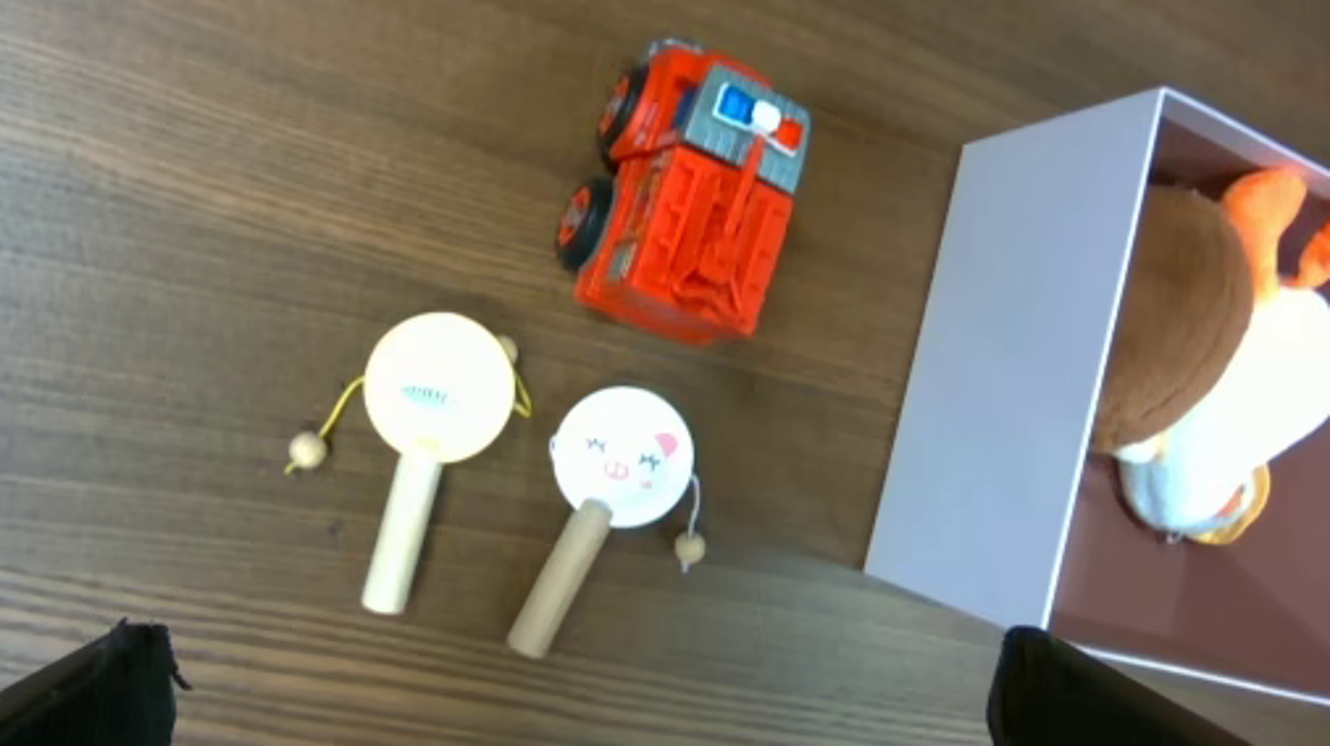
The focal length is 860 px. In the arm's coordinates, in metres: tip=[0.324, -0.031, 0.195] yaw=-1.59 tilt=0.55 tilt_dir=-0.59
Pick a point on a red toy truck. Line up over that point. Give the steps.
Red toy truck: pixel (671, 232)
Spot straight below the gripper: (397, 463)
Gap right in the picture ≈ 0.074 m
Gap up in the picture ≈ 0.072 m
Picture right, in the arm's axes = (cos(yaw), sin(yaw)) = (cos(-1.59), sin(-1.59)) = (-0.019, -1.000)
Picture up, in the arm's axes = (-sin(yaw), cos(yaw)) = (1.000, -0.019)
Move = gap right * picture right + gap up * picture up = 0.074 * (-0.019, -1.000) + 0.072 * (1.000, -0.019) = (0.071, -0.075) m
Target = tip + move = (0.324, -0.031) + (0.071, -0.075) = (0.395, -0.106) m
Length of the move = sqrt(0.071^2 + (-0.075)^2) = 0.103 m
Lined up before the move (within 0.02 m)? 0.103 >= 0.02, so no
